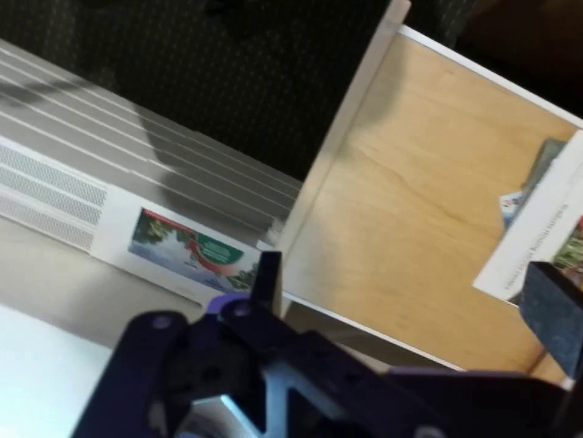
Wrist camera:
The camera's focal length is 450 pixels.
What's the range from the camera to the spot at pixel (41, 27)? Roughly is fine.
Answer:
120 cm
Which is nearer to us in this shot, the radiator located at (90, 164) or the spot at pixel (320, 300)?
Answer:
the spot at pixel (320, 300)
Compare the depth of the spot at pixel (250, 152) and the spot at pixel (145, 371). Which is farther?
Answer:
the spot at pixel (250, 152)
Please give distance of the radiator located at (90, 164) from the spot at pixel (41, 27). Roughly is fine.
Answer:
72 cm
